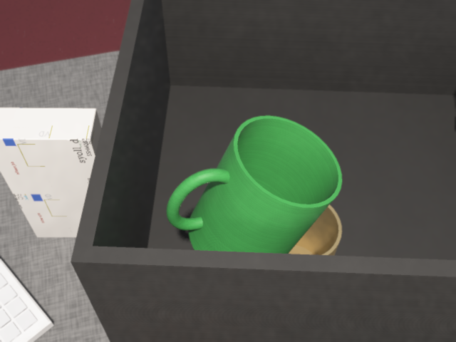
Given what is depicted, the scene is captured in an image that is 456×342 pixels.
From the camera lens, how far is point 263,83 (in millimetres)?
760

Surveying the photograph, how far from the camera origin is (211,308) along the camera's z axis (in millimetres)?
423

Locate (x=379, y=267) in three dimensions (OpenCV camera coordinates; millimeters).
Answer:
(103, 65, 366)

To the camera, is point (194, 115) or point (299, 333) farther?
point (194, 115)

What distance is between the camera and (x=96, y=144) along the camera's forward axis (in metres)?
0.507

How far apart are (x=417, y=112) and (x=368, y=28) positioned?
0.484 feet

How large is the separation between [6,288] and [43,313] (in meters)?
0.051

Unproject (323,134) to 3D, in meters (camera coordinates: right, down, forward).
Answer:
(0.127, -0.049, 0.719)

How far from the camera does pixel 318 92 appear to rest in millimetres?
764

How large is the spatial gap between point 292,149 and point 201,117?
0.968ft

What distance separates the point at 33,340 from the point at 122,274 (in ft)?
0.769

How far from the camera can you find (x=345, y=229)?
0.633 metres

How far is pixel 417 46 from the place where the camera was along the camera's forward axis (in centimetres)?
69.6

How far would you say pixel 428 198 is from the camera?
660 mm

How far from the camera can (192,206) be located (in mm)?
649

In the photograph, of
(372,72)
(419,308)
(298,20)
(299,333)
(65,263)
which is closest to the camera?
(419,308)

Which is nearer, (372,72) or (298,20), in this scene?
(298,20)
